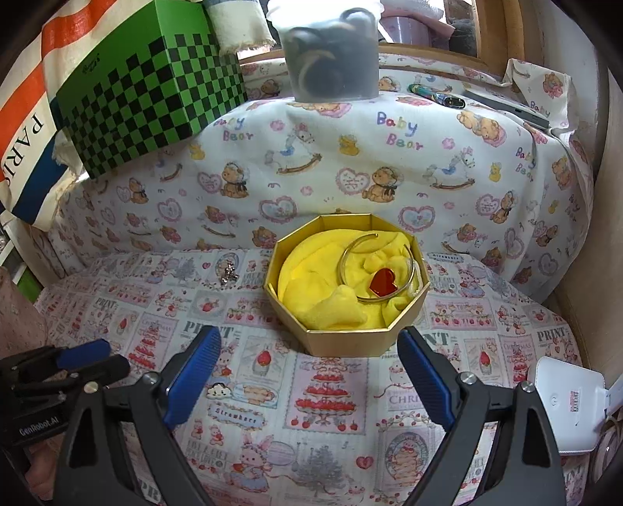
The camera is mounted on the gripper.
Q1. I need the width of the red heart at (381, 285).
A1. approx. 2.0 centimetres

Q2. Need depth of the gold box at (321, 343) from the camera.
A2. approx. 14.6 centimetres

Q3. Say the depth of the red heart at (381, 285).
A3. approx. 17.1 centimetres

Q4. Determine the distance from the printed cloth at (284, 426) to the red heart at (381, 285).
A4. approx. 12.2 centimetres

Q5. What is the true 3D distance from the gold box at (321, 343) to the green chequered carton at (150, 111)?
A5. approx. 21.7 centimetres

